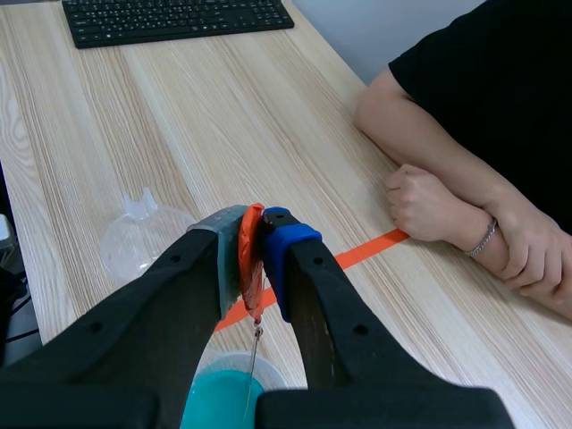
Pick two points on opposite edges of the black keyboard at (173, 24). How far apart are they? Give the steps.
Physical span ≈ 40.8 cm
Edge pixels: (69, 24), (293, 24)
Span in the image = 293 − 69 = 224 px
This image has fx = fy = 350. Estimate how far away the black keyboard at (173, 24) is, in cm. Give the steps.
Distance = focal length × physical span ÷ span in the image = 350 × 40.8 ÷ 224 = 63.7 cm
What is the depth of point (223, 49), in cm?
64.5
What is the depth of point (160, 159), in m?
0.49
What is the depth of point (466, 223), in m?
0.46
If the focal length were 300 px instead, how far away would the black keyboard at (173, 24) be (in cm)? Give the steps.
Distance = focal length × physical span ÷ span in the image = 300 × 40.8 ÷ 224 = 54.6 cm
